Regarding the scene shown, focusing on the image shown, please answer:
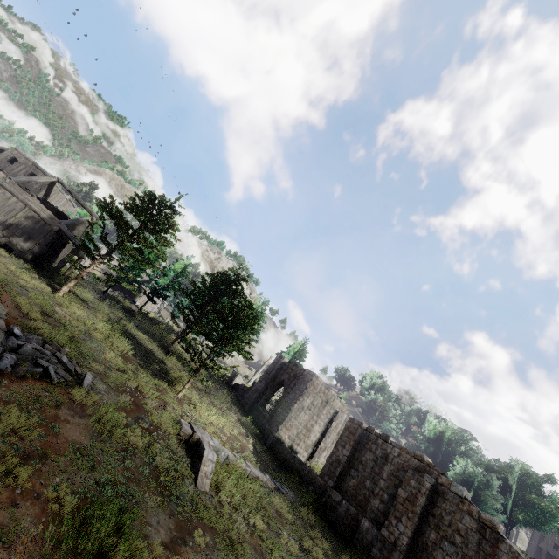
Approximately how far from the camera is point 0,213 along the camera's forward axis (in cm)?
2105

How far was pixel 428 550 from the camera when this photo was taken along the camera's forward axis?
12781 millimetres

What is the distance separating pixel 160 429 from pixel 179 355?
14553mm

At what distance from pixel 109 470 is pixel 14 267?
1605cm

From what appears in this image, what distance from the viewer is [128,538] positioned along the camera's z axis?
21.4 ft

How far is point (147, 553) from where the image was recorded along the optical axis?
6.64 metres

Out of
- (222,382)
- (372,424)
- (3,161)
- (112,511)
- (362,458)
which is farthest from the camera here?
(372,424)

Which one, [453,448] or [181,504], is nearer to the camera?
[181,504]

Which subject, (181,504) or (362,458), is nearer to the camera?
(181,504)

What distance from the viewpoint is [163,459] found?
33.9 ft

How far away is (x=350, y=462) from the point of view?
58.9 ft

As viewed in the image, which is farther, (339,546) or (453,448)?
(453,448)

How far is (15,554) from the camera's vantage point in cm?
520

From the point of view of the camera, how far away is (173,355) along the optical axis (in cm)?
2594

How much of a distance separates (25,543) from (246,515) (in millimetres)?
8228

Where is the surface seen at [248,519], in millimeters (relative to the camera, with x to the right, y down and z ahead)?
(-1249, 9657, 11258)

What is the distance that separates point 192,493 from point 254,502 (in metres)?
3.67

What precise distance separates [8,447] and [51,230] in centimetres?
2120

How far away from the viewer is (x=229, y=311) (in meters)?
19.0

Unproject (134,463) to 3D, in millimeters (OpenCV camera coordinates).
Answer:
(-4885, 6213, 9445)

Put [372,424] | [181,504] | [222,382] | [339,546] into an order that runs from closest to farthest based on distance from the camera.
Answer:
[181,504] → [339,546] → [222,382] → [372,424]

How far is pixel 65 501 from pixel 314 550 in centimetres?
1073

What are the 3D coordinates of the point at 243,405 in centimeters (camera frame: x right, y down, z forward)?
(-344, 1199, 2656)
